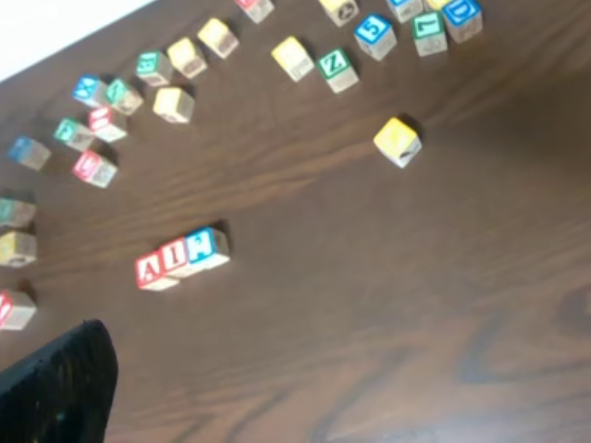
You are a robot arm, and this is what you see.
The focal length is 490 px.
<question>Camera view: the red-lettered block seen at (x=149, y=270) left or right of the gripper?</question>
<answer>Left.</answer>
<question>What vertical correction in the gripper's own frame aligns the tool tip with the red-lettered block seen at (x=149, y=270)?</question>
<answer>0.226 meters down.</answer>
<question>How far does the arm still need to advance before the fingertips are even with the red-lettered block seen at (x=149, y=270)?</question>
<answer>~0.329 meters.</answer>
